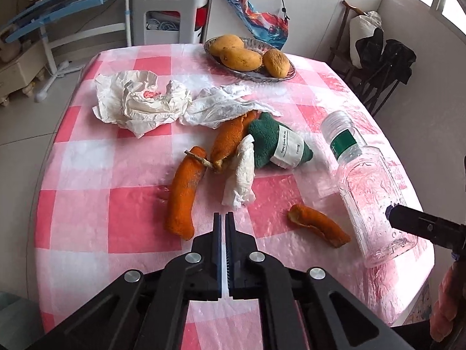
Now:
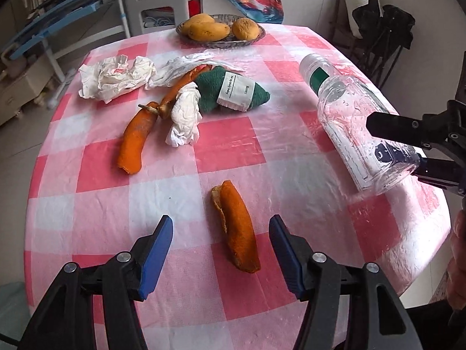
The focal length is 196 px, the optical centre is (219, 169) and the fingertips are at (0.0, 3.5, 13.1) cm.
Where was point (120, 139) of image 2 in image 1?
[160, 190]
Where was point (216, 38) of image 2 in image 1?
[249, 68]
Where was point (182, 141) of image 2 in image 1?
[240, 204]
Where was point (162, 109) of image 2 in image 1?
[218, 164]
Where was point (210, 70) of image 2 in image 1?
[261, 118]
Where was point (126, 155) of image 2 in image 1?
[180, 217]
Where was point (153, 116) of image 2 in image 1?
[204, 168]
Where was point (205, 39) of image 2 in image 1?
[239, 68]
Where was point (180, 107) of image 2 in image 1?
[245, 169]
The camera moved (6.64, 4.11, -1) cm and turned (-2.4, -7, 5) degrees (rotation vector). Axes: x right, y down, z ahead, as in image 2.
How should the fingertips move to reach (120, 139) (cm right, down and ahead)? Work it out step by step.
Match in image 1: (160, 190)
Lens distortion: too large to triangulate
Estimated depth ~ 16.9 cm
Right of the camera ~ -9.5 cm
Down from the camera ~ -2.8 cm
From the fingertips = (right, down, depth) - fingertips = (-9.5, -2.8, 16.9) - (0.0, 3.5, 13.1) = (-9.5, -6.3, 3.8) cm
Between the fingers? no
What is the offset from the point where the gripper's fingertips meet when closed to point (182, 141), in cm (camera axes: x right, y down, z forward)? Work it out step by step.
Match in image 1: (240, 204)
Lens distortion: small
With the camera's turn undone = (240, 204) rotated by (2.4, 7, -5) degrees = (267, 193)
Parallax in x = 267 - 182 = 85 px
Pixels from centre = 267 - 219 = 48 px
Depth = (focal length * move right - pixels from centre * move ahead) / parallax = (196 * 6.64 - 48 * (-1)) / 85 = (1301.44 - (-48)) / 85 = 1349.44 / 85 = 15.9 cm
Right of the camera = (x - centre x) * depth / focal length = (182 - 219) * 15.9 / 196 = -3.0 cm
Down from the camera = (y - centre y) * depth / focal length = (141 - 169) * 15.9 / 196 = -2.3 cm
From the fingertips = (right, down, depth) - fingertips = (-3.0, -2.3, 15.9) - (0.0, 3.5, 13.1) = (-3.0, -5.8, 2.8) cm
Between the fingers? no
